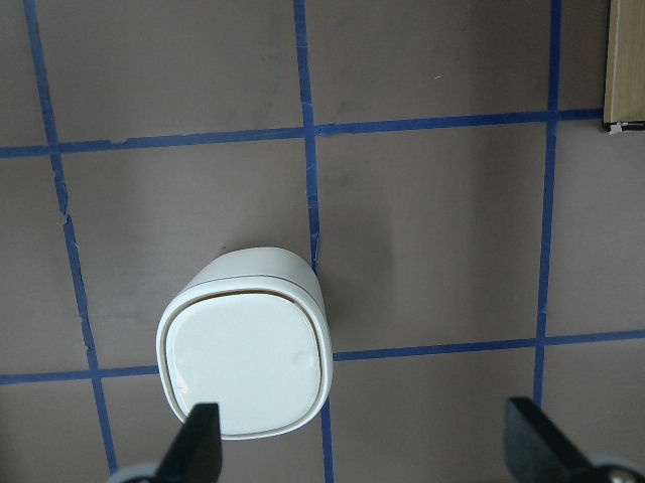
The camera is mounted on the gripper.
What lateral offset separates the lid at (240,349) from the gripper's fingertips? 7.5 cm to the left.
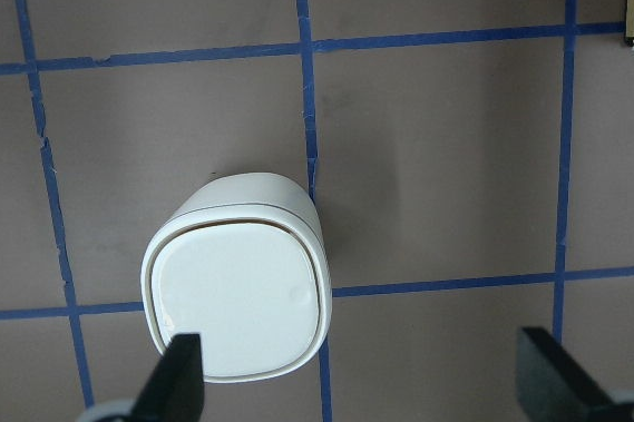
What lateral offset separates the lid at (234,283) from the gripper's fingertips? 6.9 cm to the left.
